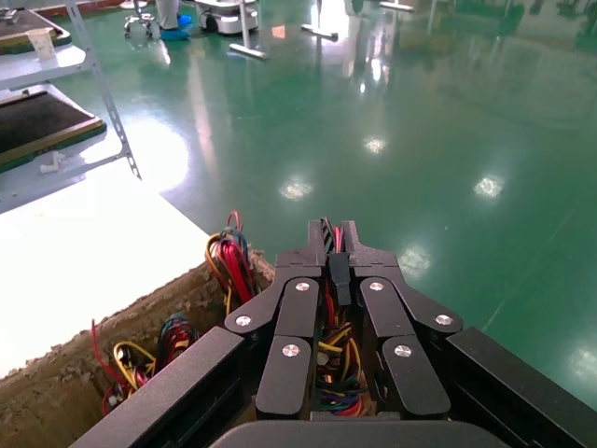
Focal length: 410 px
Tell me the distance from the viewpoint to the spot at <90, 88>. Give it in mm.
3085 mm
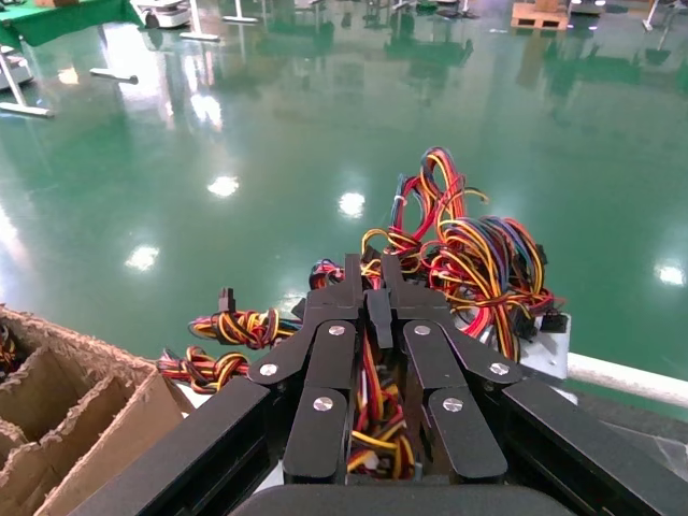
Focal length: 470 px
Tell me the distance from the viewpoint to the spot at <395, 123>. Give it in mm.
3485 mm
